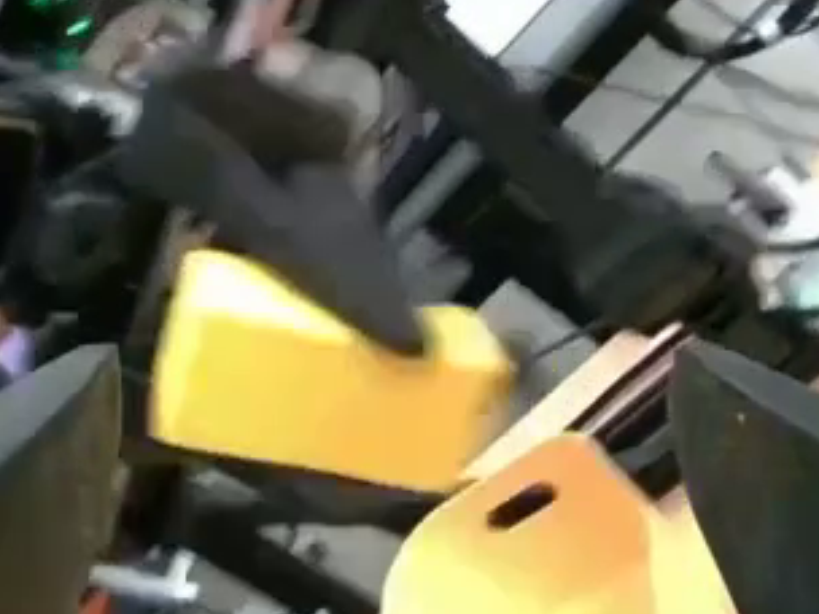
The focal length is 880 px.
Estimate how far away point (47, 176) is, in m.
0.220
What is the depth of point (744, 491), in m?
0.089
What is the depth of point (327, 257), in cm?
17.7
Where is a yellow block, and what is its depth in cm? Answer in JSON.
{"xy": [278, 389], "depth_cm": 17.1}
